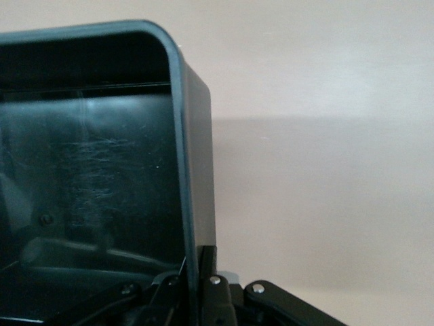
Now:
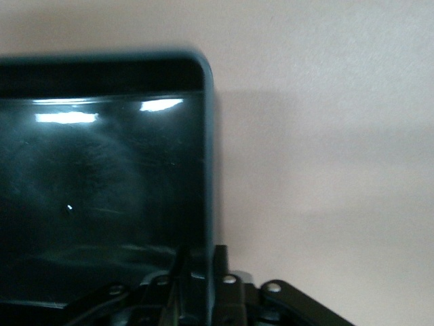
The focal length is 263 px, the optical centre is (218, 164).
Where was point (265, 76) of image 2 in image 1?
hidden
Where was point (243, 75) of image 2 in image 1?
hidden
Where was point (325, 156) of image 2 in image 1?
hidden
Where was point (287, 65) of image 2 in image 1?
hidden
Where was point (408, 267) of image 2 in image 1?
hidden
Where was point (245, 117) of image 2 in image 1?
hidden
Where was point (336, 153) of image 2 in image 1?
hidden
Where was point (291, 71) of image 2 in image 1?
hidden
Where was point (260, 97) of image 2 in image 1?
hidden
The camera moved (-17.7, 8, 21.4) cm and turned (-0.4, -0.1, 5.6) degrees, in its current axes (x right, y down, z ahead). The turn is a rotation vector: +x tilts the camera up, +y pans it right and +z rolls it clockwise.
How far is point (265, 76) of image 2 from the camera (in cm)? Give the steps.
Same point in image 1: hidden, so can't triangulate
Estimated depth ≈ 22.2 cm
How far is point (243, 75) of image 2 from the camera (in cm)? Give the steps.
Same point in image 1: hidden, so can't triangulate
Estimated depth ≈ 22.3 cm
